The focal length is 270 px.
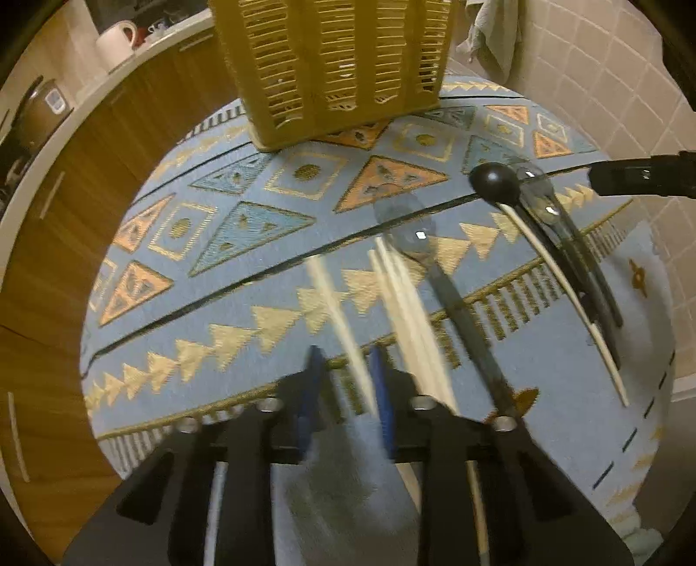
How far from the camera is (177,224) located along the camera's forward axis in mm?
168

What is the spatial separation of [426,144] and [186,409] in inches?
9.90

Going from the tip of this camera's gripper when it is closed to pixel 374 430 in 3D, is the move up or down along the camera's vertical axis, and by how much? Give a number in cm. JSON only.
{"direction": "down", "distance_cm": 3.4}

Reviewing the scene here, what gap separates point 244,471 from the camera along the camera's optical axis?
0.052 meters

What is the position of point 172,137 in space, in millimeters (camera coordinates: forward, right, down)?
(879, -801, -685)

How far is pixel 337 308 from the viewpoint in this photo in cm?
14.0

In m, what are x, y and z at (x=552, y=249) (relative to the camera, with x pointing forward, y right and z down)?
(0.146, 0.144, -0.027)

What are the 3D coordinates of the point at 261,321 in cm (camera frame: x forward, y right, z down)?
(13.9, -4.7, 1.8)

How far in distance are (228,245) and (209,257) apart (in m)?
0.015

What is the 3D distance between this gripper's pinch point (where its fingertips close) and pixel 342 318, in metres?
0.020

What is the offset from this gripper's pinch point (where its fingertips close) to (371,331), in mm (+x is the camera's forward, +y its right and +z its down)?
(4, 12, -12)

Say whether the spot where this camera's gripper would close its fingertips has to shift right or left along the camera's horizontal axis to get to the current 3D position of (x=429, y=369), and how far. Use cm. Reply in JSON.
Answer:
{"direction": "right", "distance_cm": 4.1}

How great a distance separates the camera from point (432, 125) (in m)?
0.199

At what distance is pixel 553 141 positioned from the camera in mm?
200

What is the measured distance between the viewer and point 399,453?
6.7 centimetres

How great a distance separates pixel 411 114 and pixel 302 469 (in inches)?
11.07

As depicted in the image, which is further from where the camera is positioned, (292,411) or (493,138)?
(493,138)

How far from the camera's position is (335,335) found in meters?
0.135

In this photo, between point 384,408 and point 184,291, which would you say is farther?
point 184,291

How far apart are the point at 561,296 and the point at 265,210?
0.207m

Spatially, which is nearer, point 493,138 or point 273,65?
point 273,65

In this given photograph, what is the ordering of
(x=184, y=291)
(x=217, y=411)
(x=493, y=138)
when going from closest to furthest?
1. (x=217, y=411)
2. (x=184, y=291)
3. (x=493, y=138)

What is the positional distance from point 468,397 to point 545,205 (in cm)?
16.1

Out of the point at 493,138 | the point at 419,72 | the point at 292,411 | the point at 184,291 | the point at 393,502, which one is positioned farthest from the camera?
the point at 493,138

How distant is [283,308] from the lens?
14.1 cm

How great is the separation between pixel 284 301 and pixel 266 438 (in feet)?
0.282

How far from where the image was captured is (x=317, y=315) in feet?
0.457
